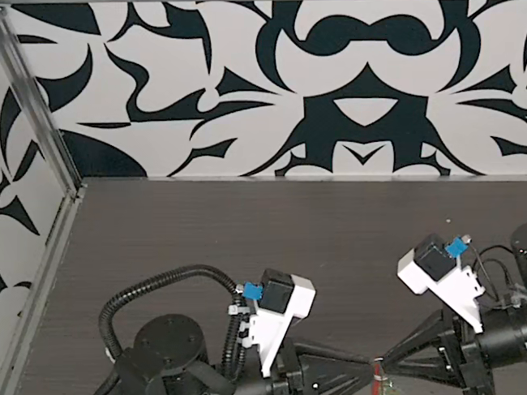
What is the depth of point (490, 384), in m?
0.541
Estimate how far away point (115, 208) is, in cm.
123.8
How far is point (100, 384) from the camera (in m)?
0.542
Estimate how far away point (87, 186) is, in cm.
124.0
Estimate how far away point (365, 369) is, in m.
0.593
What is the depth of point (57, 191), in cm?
126.0
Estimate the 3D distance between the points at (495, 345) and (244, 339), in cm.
22.7
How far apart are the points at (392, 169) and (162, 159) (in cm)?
46.7
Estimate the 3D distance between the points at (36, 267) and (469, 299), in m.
0.918
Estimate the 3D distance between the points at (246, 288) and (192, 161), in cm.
74.7
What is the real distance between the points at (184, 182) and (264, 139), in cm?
19.4
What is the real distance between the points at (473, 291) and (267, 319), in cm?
18.9
